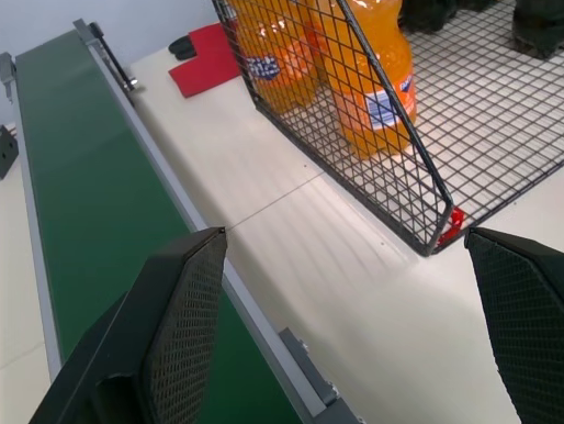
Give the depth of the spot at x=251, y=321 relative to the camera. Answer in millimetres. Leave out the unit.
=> 192
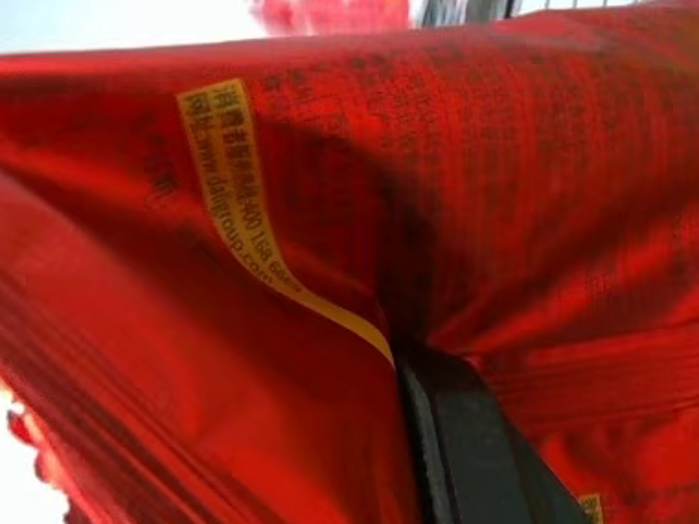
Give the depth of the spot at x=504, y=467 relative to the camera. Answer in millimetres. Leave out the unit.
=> 70
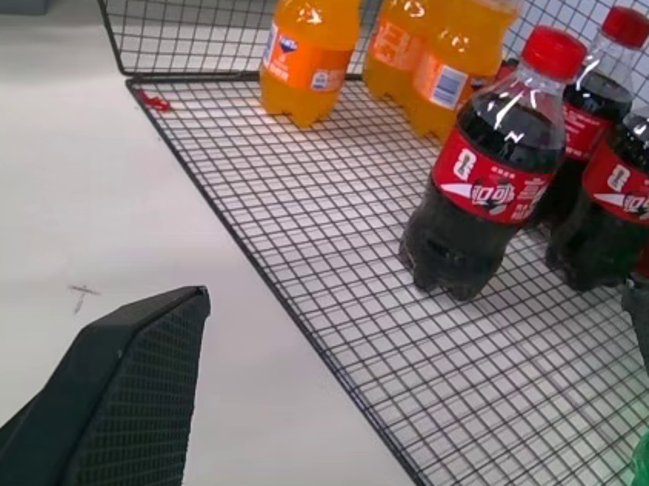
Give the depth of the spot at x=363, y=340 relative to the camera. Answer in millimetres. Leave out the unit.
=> 320
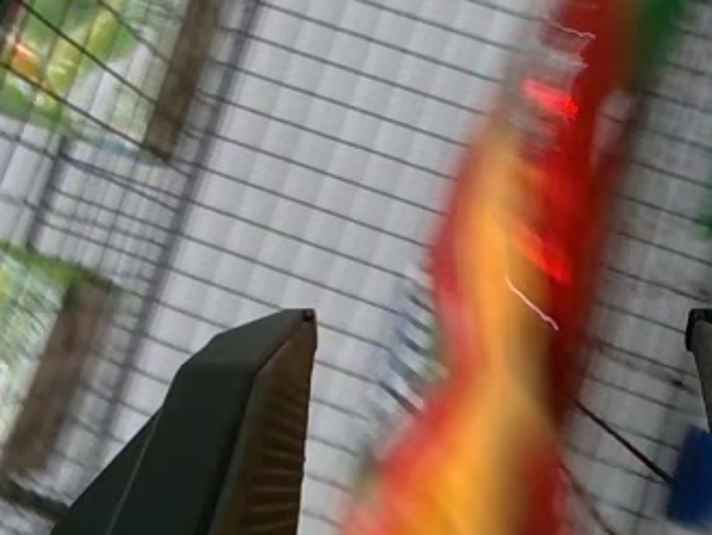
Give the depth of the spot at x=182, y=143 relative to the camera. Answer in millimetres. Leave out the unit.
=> 354
